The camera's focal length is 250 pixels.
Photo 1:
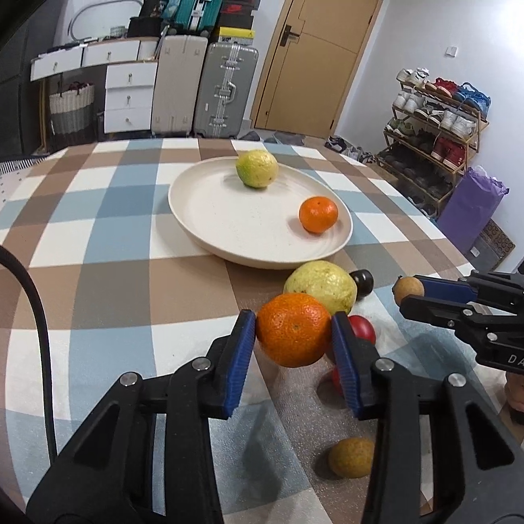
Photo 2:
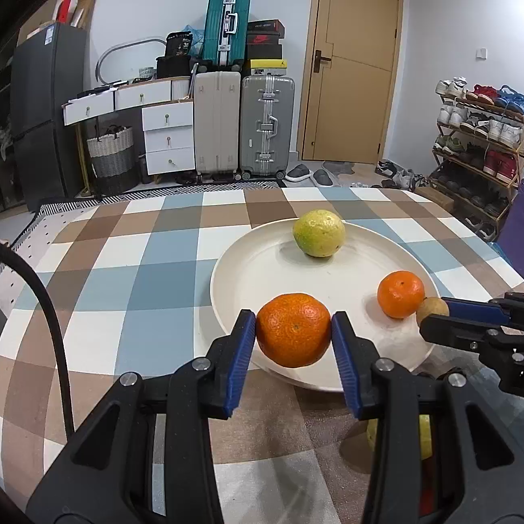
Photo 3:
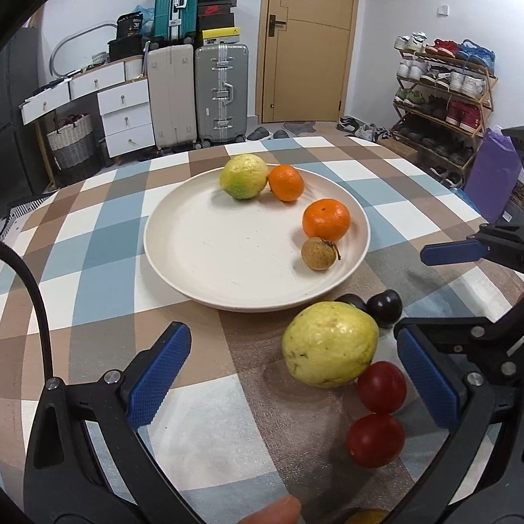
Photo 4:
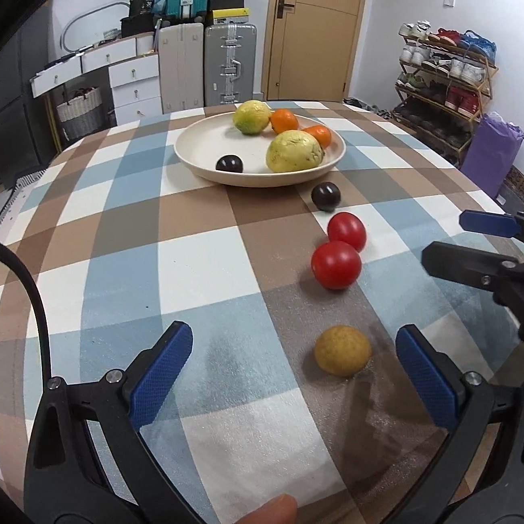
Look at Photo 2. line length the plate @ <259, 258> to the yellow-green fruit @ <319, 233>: 7.1 centimeters
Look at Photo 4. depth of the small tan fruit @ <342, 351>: 12.1 centimeters
